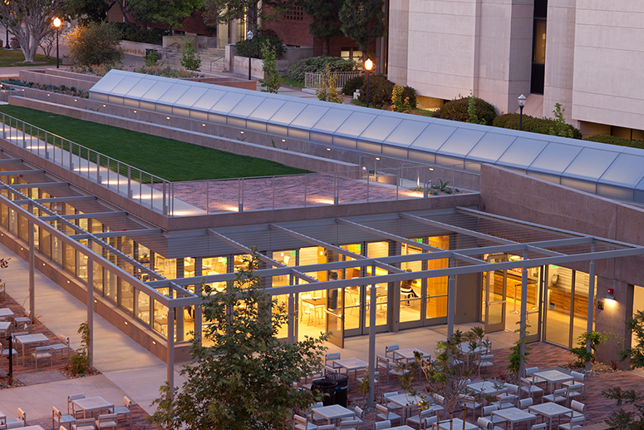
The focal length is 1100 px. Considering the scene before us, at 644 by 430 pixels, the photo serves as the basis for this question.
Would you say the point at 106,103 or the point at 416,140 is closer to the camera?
the point at 416,140

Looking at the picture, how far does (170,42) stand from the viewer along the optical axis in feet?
260

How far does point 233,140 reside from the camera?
126 feet

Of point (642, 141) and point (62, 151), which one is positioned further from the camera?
point (642, 141)

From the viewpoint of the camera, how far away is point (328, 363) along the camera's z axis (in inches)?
997

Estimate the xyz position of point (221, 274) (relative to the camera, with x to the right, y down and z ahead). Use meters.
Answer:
(-2.24, 1.31, 24.32)

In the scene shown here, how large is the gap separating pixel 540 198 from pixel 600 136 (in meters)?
15.1

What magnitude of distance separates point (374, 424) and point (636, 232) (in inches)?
340

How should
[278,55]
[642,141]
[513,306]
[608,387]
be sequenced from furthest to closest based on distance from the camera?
[278,55], [642,141], [513,306], [608,387]

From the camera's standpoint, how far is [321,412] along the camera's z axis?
21.1 m

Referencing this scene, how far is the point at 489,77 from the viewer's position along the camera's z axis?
51713 mm

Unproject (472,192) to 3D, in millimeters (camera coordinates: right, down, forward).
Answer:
(4126, -616, 30195)

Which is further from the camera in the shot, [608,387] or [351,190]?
[351,190]

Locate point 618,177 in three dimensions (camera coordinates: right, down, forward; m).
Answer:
(7.61, -0.96, 28.34)

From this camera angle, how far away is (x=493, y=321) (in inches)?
1148

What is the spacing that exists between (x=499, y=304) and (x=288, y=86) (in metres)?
37.8

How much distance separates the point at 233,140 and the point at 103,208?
911 cm

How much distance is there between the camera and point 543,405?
22.0 metres

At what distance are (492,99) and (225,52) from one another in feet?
84.5

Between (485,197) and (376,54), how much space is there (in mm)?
37389

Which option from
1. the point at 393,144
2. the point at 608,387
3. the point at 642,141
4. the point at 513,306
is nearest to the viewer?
the point at 608,387

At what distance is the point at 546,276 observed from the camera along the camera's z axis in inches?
1077

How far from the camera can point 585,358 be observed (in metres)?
25.5
